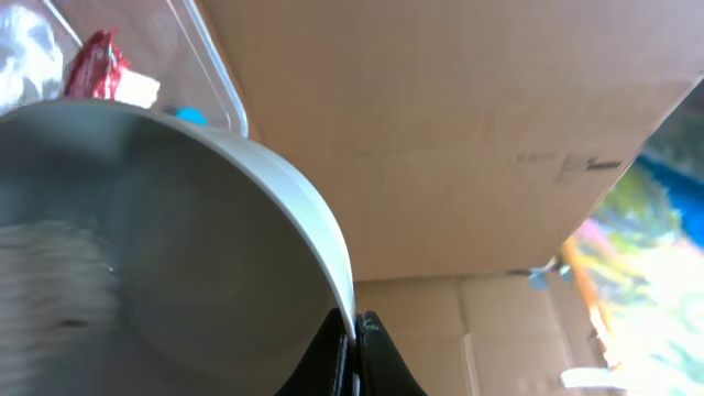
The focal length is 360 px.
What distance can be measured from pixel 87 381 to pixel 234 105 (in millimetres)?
264

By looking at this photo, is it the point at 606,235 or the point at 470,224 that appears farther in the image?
the point at 606,235

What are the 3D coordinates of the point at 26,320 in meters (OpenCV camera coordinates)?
(-0.097, 0.036, 0.105)

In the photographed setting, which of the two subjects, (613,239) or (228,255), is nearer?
(228,255)

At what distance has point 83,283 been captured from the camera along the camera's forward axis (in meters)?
0.12

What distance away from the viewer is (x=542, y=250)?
106.5 cm

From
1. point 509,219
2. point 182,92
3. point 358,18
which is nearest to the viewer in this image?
point 182,92

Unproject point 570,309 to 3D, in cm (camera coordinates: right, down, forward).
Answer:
(68.2, 34.8, 111.6)

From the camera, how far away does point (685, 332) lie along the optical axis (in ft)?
3.33

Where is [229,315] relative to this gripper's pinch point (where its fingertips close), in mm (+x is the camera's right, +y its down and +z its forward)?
(-46, 10, 39)

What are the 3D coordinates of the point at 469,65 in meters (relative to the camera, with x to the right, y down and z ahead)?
(0.188, -0.218, 0.580)

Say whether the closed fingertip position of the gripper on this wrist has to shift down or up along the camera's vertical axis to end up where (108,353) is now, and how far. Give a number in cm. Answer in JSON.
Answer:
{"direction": "down", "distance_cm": 1.9}

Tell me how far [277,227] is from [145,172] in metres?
0.05

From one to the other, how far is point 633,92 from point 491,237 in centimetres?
49.2

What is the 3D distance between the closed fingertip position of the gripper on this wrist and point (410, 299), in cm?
119.3

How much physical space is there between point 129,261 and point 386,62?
528 mm

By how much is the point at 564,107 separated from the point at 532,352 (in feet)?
2.56

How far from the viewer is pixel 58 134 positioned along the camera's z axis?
9.4cm

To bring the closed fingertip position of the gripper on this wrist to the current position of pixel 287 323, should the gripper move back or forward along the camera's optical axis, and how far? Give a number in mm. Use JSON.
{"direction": "forward", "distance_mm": 33}

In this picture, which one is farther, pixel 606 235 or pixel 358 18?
pixel 606 235

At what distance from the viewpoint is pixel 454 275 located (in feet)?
3.91

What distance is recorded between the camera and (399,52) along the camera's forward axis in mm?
564

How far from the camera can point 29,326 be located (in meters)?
0.10

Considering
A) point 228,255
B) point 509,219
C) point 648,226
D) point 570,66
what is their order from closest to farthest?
point 228,255
point 570,66
point 509,219
point 648,226

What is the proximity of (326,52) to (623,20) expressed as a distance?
1.453 ft

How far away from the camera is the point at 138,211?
124 millimetres

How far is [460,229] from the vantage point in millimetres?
971
